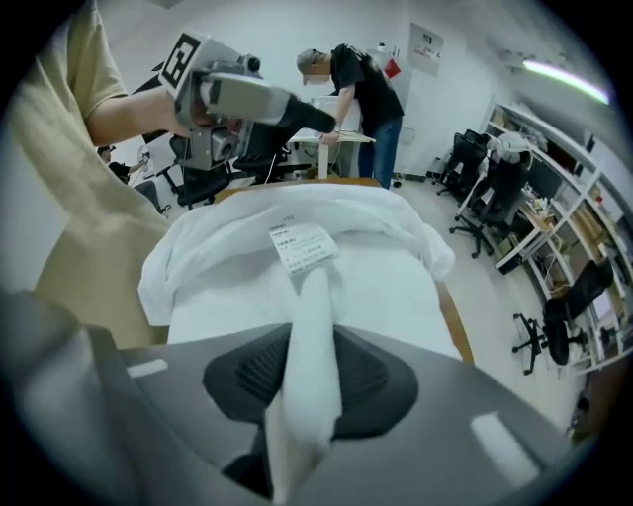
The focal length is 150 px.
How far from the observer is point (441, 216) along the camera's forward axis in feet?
3.990

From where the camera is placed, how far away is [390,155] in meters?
0.865

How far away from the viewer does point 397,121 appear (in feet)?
2.403

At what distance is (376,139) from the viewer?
0.864 meters
